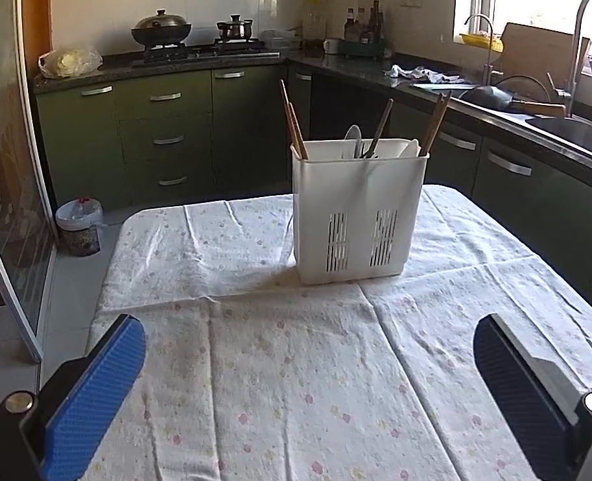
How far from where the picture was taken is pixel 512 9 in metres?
1.33

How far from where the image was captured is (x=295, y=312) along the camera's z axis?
43.2cm

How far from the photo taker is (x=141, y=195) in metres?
1.99

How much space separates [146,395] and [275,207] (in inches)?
15.09

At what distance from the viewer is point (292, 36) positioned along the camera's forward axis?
2282mm

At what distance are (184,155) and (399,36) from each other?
4.270 feet

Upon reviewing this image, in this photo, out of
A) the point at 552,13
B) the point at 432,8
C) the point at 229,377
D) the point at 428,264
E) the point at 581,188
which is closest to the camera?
the point at 229,377

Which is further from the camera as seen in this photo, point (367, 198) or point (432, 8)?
point (432, 8)

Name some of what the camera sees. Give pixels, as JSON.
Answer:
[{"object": "pale spoon", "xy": [353, 141]}]

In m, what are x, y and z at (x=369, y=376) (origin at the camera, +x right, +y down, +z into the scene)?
(0.069, 0.130, 0.358)

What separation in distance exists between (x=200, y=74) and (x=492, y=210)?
1.48 meters

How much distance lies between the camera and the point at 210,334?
0.40 metres

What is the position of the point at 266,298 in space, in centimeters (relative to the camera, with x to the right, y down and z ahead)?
(-3.4, 6.6, 45.2)

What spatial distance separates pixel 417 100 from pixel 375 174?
81.5 centimetres

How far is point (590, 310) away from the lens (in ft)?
1.34

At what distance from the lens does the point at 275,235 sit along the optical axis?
57.2 cm

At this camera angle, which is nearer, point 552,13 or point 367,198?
point 367,198

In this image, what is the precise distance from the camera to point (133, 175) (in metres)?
1.91
